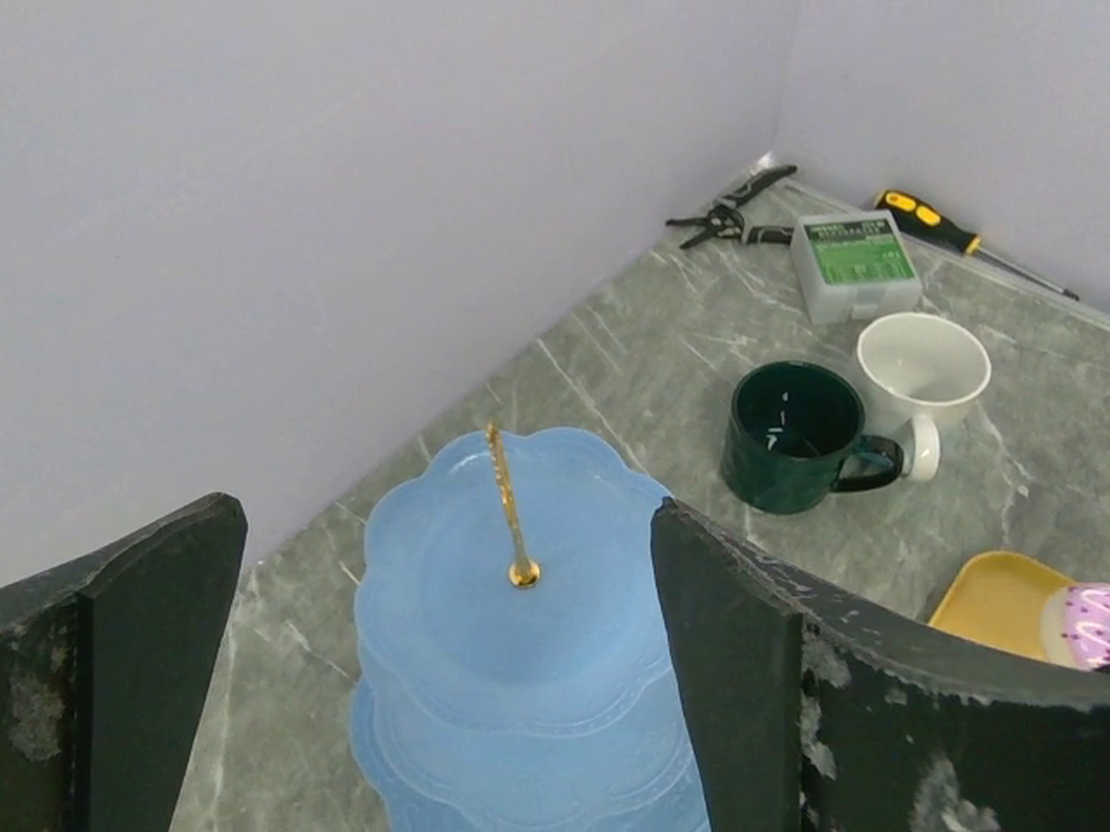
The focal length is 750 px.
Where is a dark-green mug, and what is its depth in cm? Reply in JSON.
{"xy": [795, 432], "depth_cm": 58.2}
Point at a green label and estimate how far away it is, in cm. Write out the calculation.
Position in the image: (855, 243)
Edge pixels: (814, 255), (900, 248)
Span in the image = sqrt((900 - 814)^2 + (255 - 248)^2) = 86 px
Actual span: about 7.6 cm
Distance = focal length * actual span / span in the image = 750 * 7.6 / 86 = 66.3 cm
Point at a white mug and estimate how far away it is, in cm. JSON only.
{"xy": [921, 363], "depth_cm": 56.6}
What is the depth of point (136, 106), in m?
0.371
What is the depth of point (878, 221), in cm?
68.8
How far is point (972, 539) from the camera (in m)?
0.541
